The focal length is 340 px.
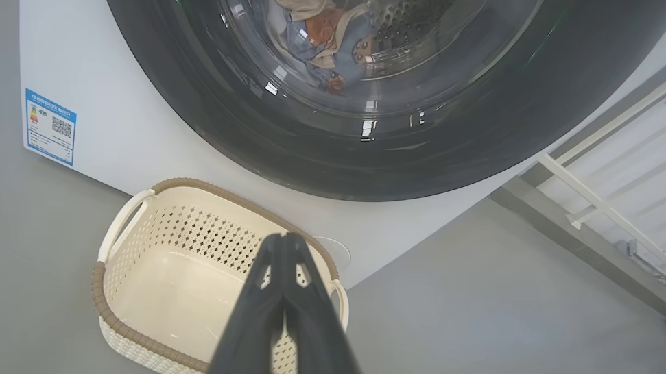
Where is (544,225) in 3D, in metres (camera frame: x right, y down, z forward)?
(0.815, 0.147, 1.382)

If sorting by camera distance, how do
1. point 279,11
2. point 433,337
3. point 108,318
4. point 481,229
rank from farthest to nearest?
point 481,229, point 433,337, point 279,11, point 108,318

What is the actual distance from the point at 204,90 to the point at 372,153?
188 millimetres

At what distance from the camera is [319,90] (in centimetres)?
38.1

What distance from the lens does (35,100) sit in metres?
0.365

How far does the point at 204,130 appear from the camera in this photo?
349 millimetres

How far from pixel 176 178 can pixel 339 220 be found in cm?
23.4

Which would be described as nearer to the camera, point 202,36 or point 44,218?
point 202,36

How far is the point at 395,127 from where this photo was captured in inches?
14.41

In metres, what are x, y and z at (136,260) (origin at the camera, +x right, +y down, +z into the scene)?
(-0.269, 0.102, 0.430)

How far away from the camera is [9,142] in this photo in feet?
1.402

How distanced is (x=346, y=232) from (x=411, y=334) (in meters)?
0.288

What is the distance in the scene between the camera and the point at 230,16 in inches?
12.27

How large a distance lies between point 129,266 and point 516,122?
18.76 inches

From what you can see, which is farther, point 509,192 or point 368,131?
point 509,192

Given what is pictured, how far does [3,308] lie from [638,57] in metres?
0.652

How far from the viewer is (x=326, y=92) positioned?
0.383 m

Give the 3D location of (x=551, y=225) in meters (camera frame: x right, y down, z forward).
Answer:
(0.836, 0.146, 1.374)

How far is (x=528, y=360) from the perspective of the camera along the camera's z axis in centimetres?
83.2

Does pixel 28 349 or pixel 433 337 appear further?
pixel 433 337

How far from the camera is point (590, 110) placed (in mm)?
321

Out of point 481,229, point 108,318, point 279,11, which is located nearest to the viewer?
point 108,318

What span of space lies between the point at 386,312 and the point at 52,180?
1.989 feet
